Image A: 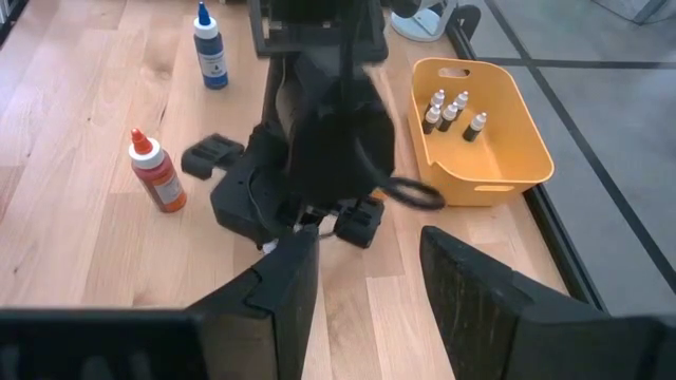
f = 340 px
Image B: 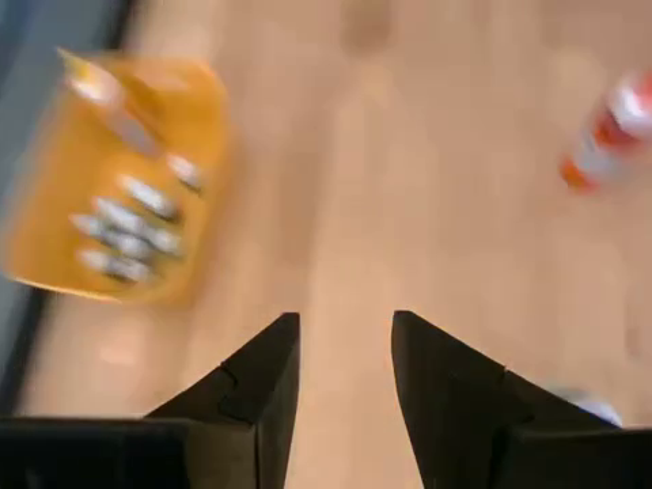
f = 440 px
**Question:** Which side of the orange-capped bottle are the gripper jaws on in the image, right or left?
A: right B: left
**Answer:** B

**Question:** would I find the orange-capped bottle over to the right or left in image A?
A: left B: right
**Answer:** A

